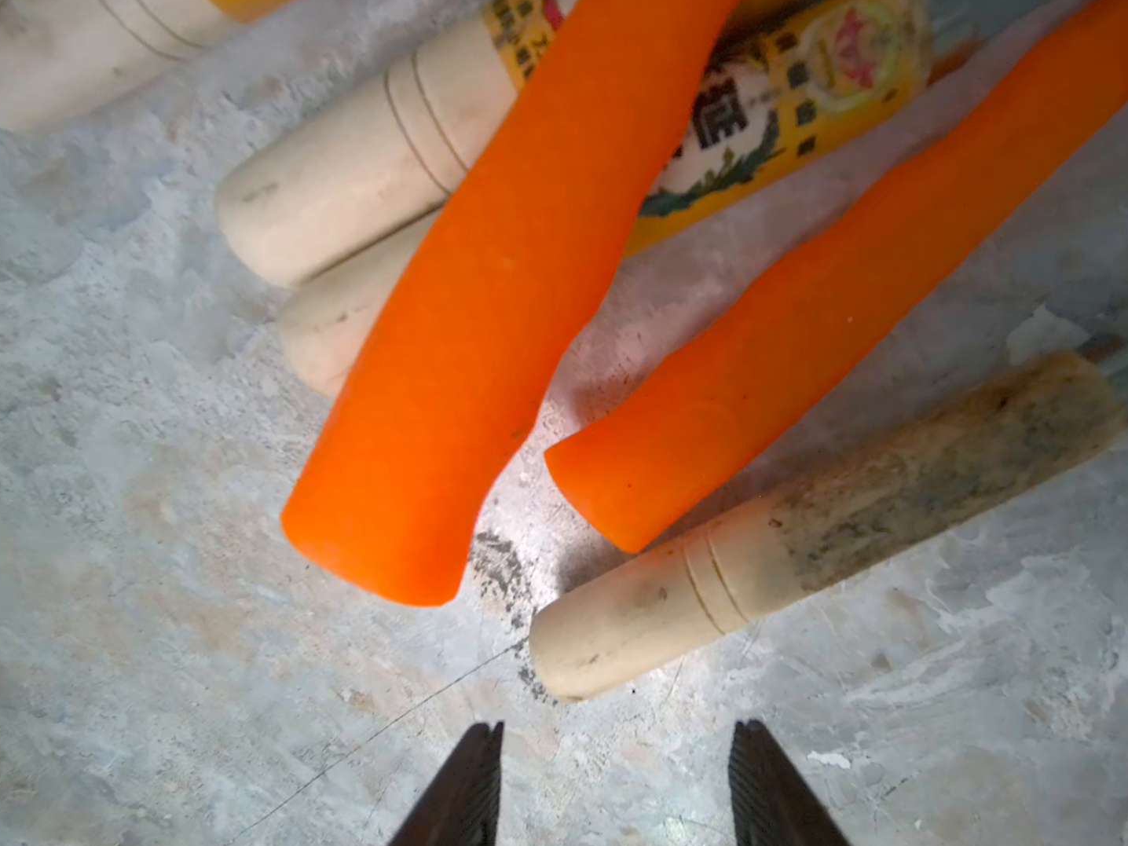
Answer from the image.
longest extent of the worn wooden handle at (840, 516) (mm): 124
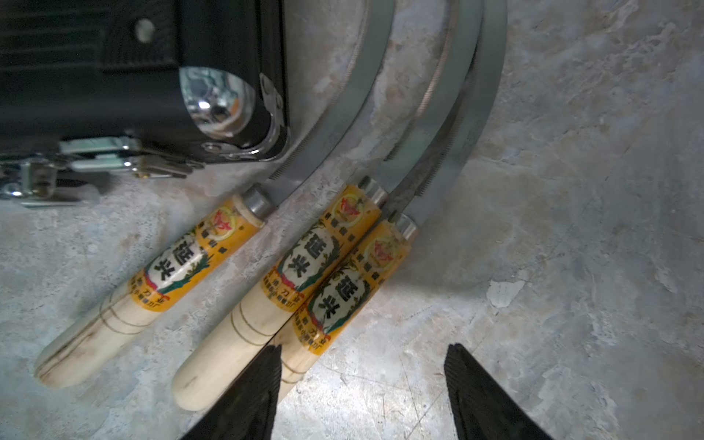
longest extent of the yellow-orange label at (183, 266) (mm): 63
